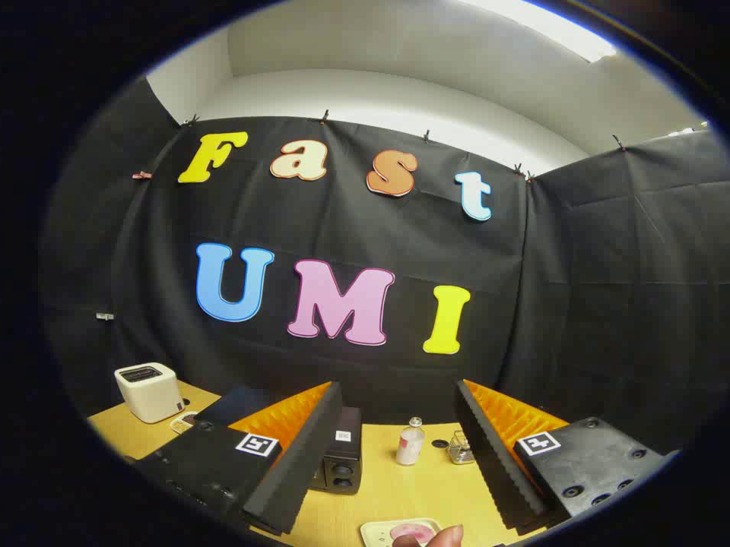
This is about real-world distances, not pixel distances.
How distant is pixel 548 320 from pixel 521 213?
58.7cm

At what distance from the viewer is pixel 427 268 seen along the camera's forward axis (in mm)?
896

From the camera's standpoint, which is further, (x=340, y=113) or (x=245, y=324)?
(x=340, y=113)

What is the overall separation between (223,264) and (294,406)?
2.889ft

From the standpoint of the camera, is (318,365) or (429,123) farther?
(429,123)

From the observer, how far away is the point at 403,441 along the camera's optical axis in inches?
18.09

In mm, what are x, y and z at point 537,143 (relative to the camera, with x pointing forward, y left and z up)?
(1150, -1102, 1033)

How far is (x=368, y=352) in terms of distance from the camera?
2.736ft

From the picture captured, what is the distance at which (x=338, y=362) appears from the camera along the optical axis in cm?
81.9

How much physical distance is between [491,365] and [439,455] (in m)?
0.529

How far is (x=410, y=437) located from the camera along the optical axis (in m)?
0.460

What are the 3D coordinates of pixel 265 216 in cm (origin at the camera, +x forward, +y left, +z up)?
(86.1, 37.5, 24.2)

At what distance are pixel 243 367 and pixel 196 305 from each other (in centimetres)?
32.0

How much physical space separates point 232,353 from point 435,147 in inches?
51.15

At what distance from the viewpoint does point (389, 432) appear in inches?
24.75

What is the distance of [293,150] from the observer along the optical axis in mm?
912

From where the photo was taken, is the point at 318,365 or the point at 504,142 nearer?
the point at 318,365

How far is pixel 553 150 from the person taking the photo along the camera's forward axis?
1163 millimetres

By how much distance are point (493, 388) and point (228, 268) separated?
1.209 m

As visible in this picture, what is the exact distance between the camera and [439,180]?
0.951m

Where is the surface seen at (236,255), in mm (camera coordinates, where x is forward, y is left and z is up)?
(833, 478, 79)
